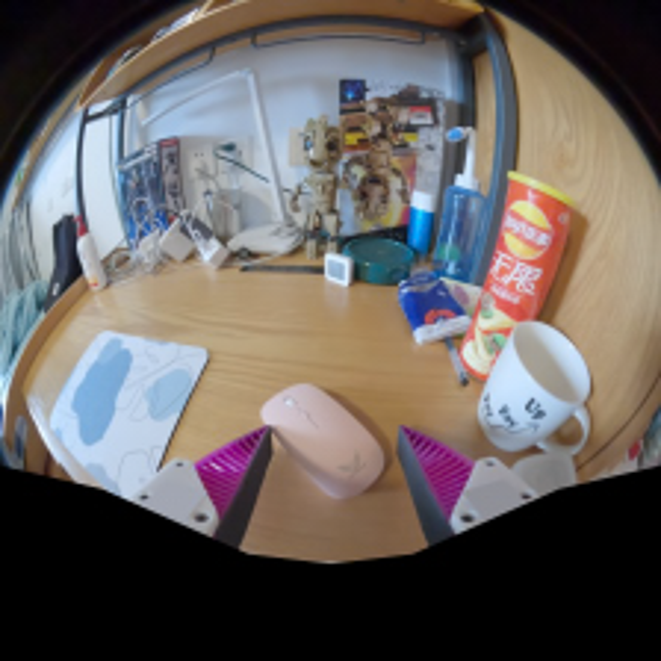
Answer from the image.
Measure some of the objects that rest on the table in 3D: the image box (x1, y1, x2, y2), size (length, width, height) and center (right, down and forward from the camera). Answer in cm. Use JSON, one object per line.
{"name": "pink computer mouse", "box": [260, 384, 384, 499], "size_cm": [10.2, 5.5, 2.6], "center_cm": [-0.7, 8.8, 19.3]}

